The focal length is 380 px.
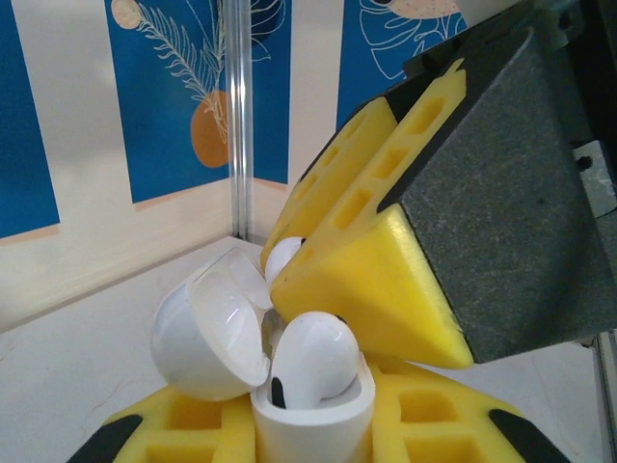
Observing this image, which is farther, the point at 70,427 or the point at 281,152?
the point at 281,152

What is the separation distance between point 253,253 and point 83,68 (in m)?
0.435

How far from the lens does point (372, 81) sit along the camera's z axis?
680 mm

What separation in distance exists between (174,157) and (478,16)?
2.326 ft

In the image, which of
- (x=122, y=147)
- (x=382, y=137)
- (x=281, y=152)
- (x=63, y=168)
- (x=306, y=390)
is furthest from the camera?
(x=281, y=152)

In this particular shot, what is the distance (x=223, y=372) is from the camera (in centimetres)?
5.5

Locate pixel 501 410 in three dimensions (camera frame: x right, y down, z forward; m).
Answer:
(0.032, 0.030, 0.063)

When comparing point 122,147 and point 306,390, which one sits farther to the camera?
point 122,147

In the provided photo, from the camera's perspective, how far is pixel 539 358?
0.518m

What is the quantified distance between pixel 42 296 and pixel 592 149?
697 mm

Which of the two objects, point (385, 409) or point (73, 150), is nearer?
point (385, 409)

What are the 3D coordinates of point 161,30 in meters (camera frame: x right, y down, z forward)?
(-0.257, -0.349, 0.654)

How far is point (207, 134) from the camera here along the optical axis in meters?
0.797

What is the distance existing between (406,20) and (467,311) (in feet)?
2.217

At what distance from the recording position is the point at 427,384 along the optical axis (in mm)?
70

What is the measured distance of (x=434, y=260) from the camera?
6.2 cm

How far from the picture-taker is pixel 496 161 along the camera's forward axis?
0.201 ft

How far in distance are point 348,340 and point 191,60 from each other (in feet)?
2.548

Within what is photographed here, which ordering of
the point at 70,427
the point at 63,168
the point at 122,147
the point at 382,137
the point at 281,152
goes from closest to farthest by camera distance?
the point at 382,137 → the point at 70,427 → the point at 63,168 → the point at 122,147 → the point at 281,152

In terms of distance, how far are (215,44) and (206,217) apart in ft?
1.178

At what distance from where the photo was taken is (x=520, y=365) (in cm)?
50.4

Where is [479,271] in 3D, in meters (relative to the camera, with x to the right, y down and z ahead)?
(0.029, 0.007, 0.064)

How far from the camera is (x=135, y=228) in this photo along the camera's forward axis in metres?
0.695
